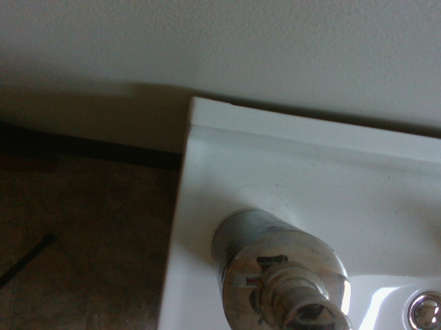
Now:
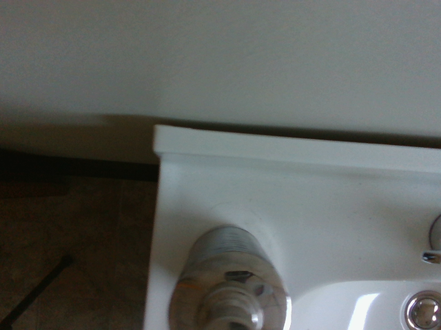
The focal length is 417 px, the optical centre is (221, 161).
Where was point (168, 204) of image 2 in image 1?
[193, 182]
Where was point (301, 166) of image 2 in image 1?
[340, 153]
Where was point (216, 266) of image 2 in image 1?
[274, 245]
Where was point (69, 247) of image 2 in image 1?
[51, 226]
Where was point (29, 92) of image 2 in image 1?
[69, 48]
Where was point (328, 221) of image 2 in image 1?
[355, 213]
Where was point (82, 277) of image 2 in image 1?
[63, 257]
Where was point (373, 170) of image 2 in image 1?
[413, 163]
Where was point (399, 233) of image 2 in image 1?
[425, 230]
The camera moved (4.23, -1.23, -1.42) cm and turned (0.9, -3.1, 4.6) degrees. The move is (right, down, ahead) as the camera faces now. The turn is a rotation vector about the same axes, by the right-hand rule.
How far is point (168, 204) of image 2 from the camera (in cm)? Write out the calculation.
In image 1: (193, 182)
Lens distortion: small
Without the rotation = (193, 182) rotated by (-0.9, 3.1, -4.6) degrees = (218, 190)
Shift in x = 218 - 168 = 50 px
Pixels from centre = 218 - 221 = -3 px
Depth = (focal length × move right - pixels from centre × move ahead) / shift = (417 × 4.23 - (-3) × (-1.42)) / 50 = (1763.91 - 4.26) / 50 = 1759.65 / 50 = 35.2 cm
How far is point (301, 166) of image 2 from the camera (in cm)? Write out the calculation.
In image 1: (340, 153)
Lens distortion: small
Without the rotation = (340, 153) rotated by (-0.9, 3.1, -4.6) degrees = (364, 149)
Shift in x = 364 - 301 = 63 px
Pixels from centre = 364 - 221 = 143 px
Depth = (focal length × move right - pixels from centre × move ahead) / shift = (417 × 4.23 - 143 × (-1.42)) / 63 = (1763.91 - (-203.06)) / 63 = 1966.97 / 63 = 31.2 cm
